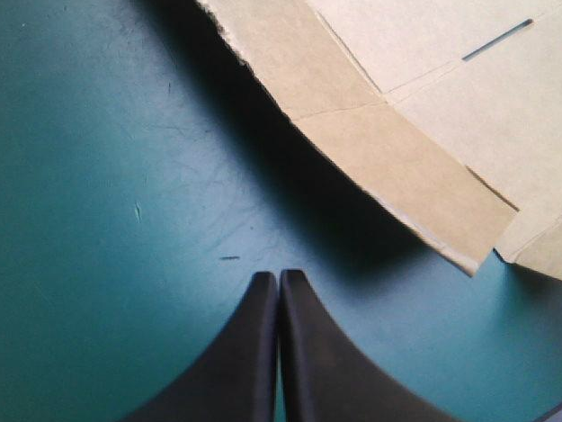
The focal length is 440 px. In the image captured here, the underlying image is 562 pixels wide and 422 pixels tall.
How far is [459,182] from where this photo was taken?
0.689 ft

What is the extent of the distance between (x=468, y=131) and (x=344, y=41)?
3.46 inches

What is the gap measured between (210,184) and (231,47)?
2.84 inches

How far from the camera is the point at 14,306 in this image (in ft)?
0.659

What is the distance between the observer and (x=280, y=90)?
0.185 m

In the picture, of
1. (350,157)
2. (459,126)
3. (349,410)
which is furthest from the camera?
(459,126)

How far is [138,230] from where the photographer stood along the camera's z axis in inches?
8.51

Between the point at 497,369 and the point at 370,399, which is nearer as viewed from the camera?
the point at 370,399

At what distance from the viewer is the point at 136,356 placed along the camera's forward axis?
20.2 centimetres

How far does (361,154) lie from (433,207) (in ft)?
0.117

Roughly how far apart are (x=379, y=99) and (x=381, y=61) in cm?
2.8

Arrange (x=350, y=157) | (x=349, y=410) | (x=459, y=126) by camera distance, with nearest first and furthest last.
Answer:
1. (x=349, y=410)
2. (x=350, y=157)
3. (x=459, y=126)

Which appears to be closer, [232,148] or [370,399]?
[370,399]

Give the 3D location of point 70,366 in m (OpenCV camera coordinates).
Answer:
(-0.091, 0.067, 0.198)

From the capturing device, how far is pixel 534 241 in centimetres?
23.9

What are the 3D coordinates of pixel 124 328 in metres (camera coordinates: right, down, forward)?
(-0.071, 0.053, 0.204)

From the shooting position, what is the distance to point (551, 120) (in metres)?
0.261

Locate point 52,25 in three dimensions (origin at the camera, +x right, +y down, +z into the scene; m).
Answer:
(-0.124, -0.101, 0.238)

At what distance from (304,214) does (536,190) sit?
130mm

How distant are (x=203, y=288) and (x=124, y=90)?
113 millimetres

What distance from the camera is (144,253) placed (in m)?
0.214

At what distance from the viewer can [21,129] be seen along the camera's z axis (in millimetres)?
221

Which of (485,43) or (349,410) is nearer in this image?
(349,410)
